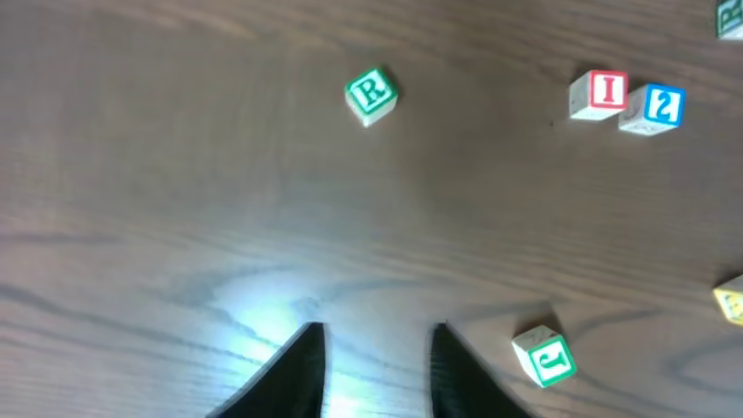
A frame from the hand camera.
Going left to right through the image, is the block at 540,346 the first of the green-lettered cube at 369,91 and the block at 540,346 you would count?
no
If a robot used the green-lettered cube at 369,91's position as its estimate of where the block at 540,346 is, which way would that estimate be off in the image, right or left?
left
